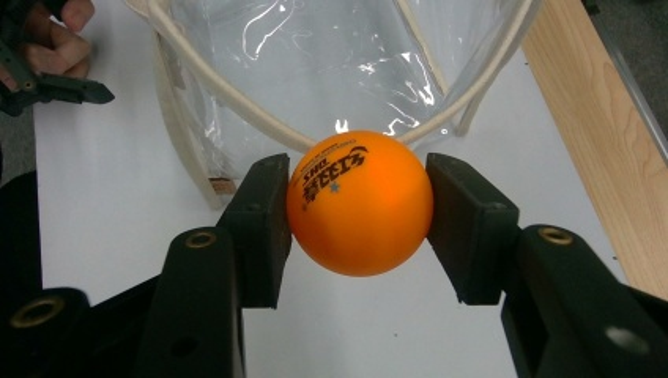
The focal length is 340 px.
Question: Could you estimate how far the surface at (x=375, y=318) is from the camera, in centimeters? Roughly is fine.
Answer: 29 centimeters.

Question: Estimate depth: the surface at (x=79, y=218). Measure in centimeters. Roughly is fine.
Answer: 32 centimeters.

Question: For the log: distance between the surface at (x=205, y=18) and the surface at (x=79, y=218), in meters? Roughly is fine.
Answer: 0.24 meters.

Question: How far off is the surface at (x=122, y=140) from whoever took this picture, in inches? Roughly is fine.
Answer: 13 inches.

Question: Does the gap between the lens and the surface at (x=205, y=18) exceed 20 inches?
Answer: No.

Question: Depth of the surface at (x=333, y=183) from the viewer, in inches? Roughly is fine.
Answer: 4 inches.

